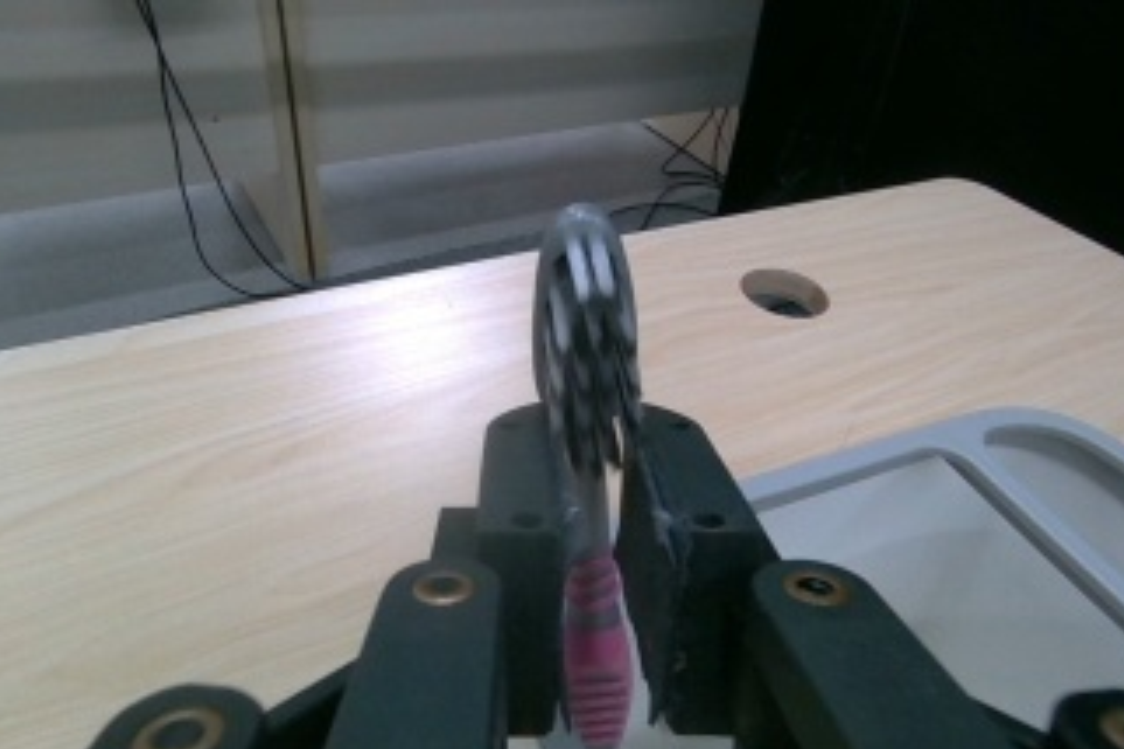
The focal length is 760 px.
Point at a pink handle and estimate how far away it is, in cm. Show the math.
Position in the image: (600, 663)
Edge pixels: (598, 558), (598, 743)
Apparent span = 743 - 558 = 185 px
Physical span ≈ 2.5 cm
Depth = focal length × physical span / apparent span = 760 × 2.5 / 185 = 10.3 cm
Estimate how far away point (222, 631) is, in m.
0.246
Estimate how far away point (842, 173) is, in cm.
145.4
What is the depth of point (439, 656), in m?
0.063
